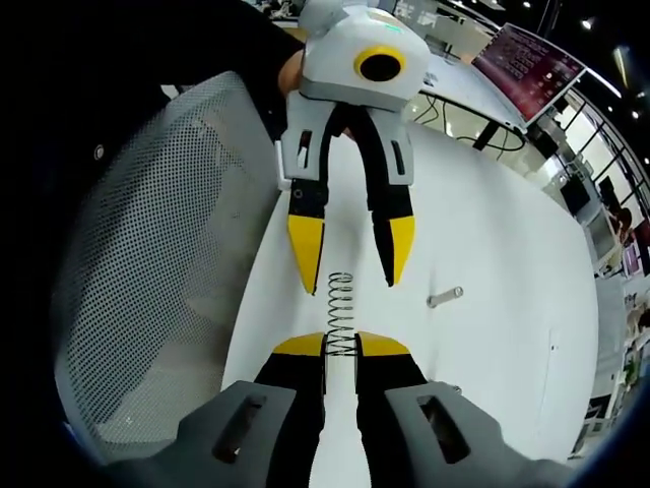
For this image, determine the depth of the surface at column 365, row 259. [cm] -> 25.8 cm
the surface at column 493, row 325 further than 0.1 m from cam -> yes
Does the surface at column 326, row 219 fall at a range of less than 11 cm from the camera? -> no
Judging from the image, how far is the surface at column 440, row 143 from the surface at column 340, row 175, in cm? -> 27.5 cm
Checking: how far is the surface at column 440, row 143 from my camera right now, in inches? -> 16.1 in
